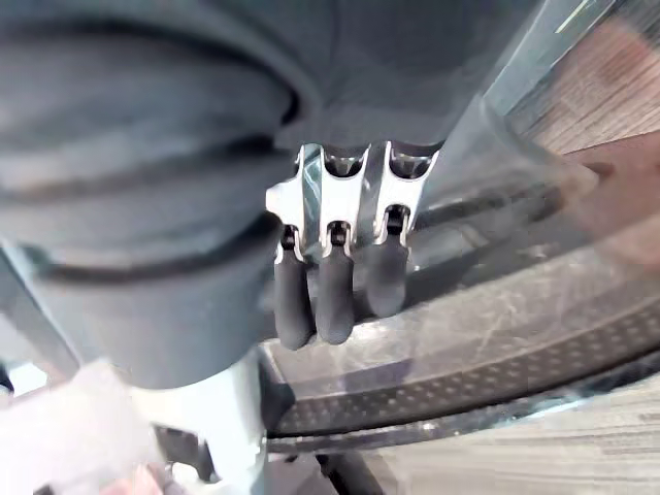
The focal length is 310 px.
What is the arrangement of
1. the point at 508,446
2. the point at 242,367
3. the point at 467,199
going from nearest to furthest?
the point at 242,367
the point at 467,199
the point at 508,446

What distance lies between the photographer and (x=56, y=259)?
43 millimetres

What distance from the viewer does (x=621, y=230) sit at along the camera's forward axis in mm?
94

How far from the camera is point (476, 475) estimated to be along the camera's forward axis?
93.4 centimetres

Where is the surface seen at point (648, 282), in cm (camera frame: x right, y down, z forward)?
(9.1, 0.6, 8.5)

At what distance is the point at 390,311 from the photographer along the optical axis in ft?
0.314

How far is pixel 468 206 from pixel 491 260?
0.090 feet

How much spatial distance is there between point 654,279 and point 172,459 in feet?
0.425

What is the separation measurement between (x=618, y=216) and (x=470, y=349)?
0.063 m

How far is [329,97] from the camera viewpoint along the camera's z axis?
48 mm

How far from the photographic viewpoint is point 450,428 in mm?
105

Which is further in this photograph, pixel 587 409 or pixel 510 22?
pixel 587 409

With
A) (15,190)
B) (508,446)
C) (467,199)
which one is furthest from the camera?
(508,446)

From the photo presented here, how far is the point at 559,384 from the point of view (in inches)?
3.32

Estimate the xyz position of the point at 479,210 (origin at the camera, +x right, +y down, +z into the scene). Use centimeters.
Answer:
(6.3, -2.0, 12.4)

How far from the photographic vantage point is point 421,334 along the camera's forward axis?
0.106m

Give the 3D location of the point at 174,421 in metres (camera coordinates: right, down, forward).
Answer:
(-0.029, 0.032, 0.061)

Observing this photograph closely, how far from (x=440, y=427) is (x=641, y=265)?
3.00 inches

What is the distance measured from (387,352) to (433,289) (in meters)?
0.028

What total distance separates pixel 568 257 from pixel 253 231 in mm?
99

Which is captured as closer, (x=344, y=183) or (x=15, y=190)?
(x=15, y=190)

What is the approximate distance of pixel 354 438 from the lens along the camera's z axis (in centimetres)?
10.1

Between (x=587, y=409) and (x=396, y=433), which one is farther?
(x=587, y=409)
